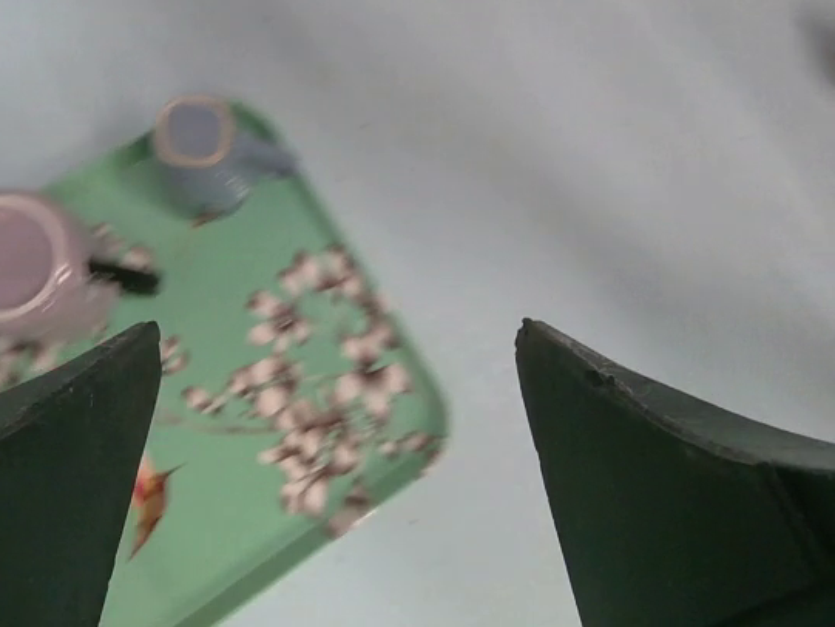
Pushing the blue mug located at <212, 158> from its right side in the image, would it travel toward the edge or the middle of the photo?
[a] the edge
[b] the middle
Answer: [a]
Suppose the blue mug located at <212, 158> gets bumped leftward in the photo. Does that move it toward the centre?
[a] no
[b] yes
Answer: [a]
